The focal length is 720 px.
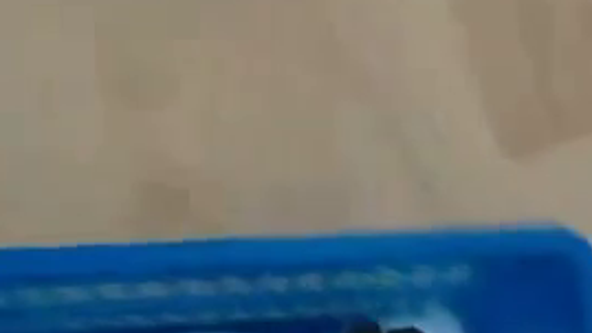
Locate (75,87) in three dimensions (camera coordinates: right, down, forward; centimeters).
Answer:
(-5.6, -2.0, 18.5)

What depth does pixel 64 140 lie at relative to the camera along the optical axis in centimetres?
18.1

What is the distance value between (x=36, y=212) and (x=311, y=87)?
76 mm

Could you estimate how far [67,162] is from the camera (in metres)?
0.180

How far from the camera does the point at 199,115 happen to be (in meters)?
0.185

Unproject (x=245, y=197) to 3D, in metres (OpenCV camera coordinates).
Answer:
(-0.013, 0.008, 0.179)

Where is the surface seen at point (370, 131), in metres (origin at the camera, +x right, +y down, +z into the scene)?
(0.019, -0.009, 0.186)

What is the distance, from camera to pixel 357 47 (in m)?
0.192

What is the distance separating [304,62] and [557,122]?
6.9 centimetres

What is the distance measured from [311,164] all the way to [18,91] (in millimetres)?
76

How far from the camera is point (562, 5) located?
0.199m

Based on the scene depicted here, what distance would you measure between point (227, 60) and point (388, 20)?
4.4 centimetres

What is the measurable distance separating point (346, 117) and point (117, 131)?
5.8 cm

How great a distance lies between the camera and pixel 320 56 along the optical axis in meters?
0.191

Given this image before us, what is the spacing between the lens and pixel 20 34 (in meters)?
0.188

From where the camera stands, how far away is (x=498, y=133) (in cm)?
18.8

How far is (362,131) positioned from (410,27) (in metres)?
0.032

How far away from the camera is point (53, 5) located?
191mm
